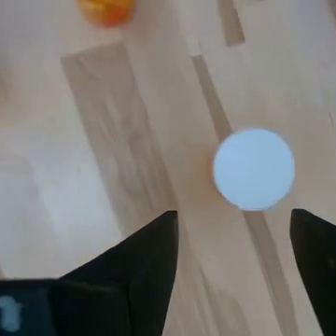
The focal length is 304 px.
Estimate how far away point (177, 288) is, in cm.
22.7
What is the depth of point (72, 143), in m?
0.215
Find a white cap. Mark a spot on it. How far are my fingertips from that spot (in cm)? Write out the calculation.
Where the fingertips would meet: pixel (238, 223), depth: about 11.0 cm
White cap: pixel (254, 168), depth: about 16.7 cm
Forward = object depth - fingertip depth = 16.7 - 11.0 = 5.7 cm
Right of the fingertips: about 1.4 cm
Down from the fingertips: about -2.0 cm
Straight-line distance = sqrt(forward^2 + right^2 + down^2) = sqrt(5.7^2 + 1.4^2 + (-2.0)^2) = 6.2 cm
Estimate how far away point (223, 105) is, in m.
0.229
